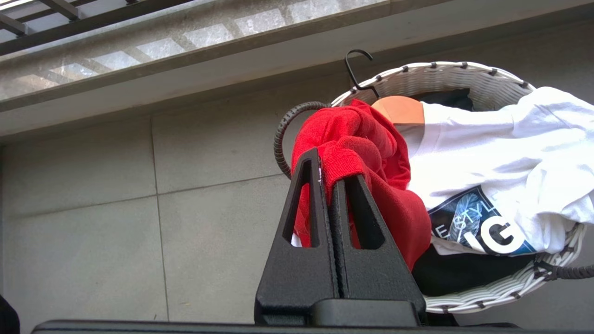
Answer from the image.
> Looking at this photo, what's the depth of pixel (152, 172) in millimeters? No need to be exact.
about 918 mm
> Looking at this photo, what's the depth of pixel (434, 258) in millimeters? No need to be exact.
about 426 mm
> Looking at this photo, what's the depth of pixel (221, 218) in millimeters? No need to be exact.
about 855 mm
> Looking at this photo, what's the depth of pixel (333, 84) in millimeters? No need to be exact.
about 811 mm
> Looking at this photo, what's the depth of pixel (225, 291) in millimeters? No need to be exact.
about 834 mm
